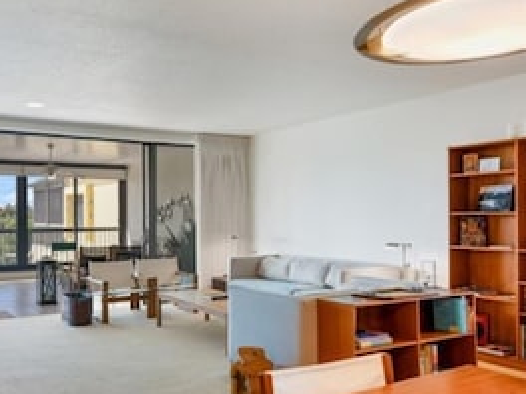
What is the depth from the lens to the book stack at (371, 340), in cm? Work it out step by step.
Edge pixels: (355, 340), (393, 340)
True span across the line of sight ≈ 24.0 cm
Span in pixels = 393 - 355 = 38 px
Focal length ≈ 520 px
Distance = focal length · true span / span in pixels = 520 · 24.0 / 38 = 328.4 cm
